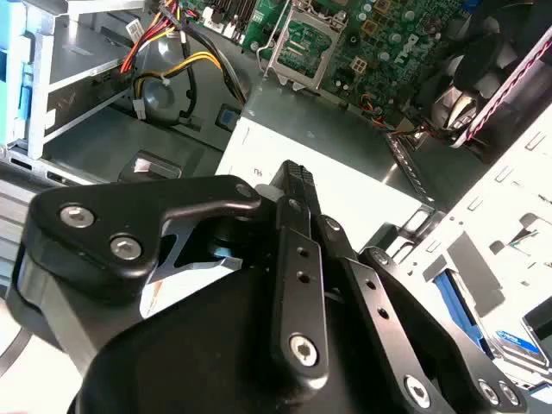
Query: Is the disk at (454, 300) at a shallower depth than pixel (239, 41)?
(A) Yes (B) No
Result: (B)
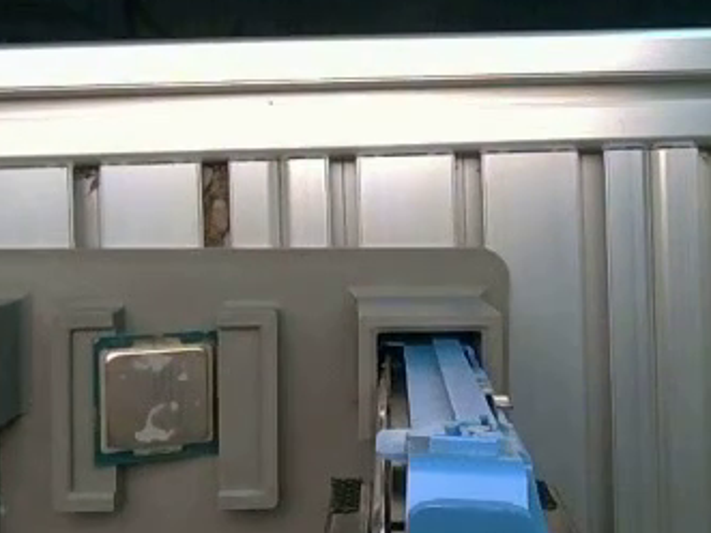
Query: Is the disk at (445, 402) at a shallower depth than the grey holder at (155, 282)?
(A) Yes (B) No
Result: (A)
